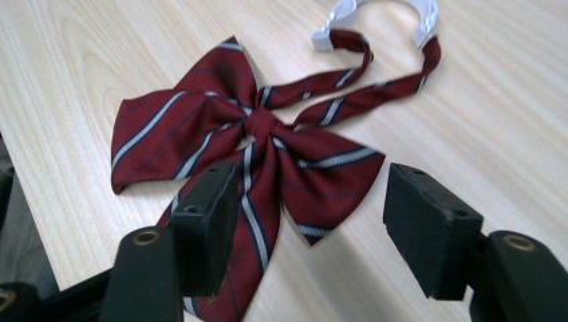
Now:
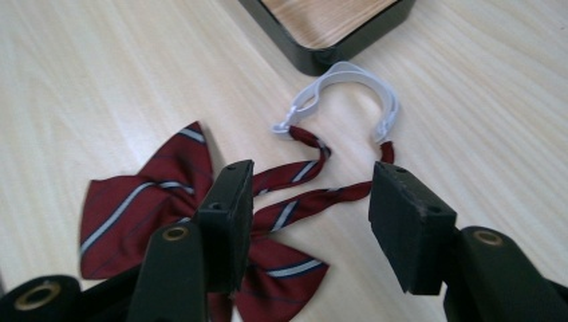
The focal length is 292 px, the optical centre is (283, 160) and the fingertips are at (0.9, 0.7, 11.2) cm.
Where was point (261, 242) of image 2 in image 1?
[309, 133]
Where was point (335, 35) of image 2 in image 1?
out of view
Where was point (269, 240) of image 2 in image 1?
[320, 130]
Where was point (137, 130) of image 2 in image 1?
[170, 54]
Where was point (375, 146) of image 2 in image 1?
[416, 51]
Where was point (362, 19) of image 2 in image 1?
out of view
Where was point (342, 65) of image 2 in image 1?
out of view
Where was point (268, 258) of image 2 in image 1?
[318, 148]
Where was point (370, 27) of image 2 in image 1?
out of view
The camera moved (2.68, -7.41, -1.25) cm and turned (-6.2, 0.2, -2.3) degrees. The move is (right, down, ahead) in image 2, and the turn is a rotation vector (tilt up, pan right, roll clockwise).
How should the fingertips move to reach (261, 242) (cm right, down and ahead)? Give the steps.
Same point in image 1: (309, 133)
Lens distortion: small
Corrected for the turn = (309, 133) rotated by (6.2, -0.2, 2.3) degrees = (310, 102)
Parallax in y = 102 - 242 = -140 px
Pixels from centre = 102 - 160 = -58 px
Depth = (focal length * move down - pixels from centre * move ahead) / parallax = (292 * (-7.41) - (-58) * (-1.25)) / (-140) = (-2163.72 - 72.5) / (-140) = -2236.22 / (-140) = 16.0 cm
Right of the camera = (x - centre x) * depth / focal length = (261 - 283) * 16.0 / 292 = -1.2 cm
Down from the camera = (y - centre y) * depth / focal length = (242 - 160) * 16.0 / 292 = 4.5 cm
Offset = (right, down, depth) - fingertips = (-1.2, 4.5, 16.0) - (0.9, 0.7, 11.2) = (-2.1, 3.8, 4.8) cm
Between the fingers? no
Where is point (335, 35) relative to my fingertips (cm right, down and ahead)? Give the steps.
Same point in image 1: out of view, so can't triangulate
Depth ≈ 19.6 cm
Right of the camera = (x - centre x) * depth / focal length = (335 - 283) * 19.6 / 292 = 3.5 cm
Down from the camera = (y - centre y) * depth / focal length = (35 - 160) * 19.6 / 292 = -8.4 cm
Offset = (right, down, depth) - fingertips = (3.5, -8.4, 19.6) - (0.9, 0.7, 11.2) = (2.6, -9.1, 8.4) cm
Between the fingers? no
